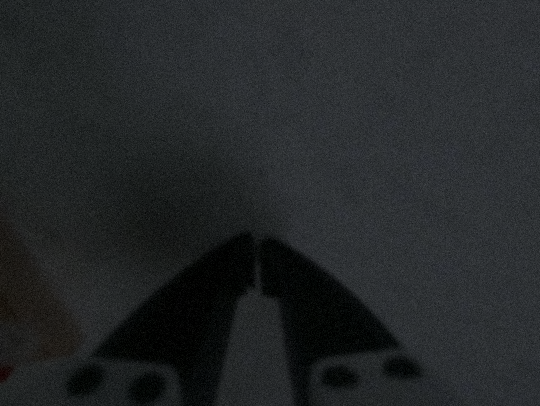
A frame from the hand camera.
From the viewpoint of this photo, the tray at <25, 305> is 129 millimeters away.
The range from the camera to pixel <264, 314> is 136 millimeters.
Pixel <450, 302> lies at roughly 131 millimeters from the camera.
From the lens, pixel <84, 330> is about 143 millimeters away.
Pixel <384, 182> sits 113 millimeters from the camera.
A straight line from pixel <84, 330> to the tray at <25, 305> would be 23 millimeters long.
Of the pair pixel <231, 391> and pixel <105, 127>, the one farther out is pixel <231, 391>.
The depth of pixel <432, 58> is 98 millimeters.
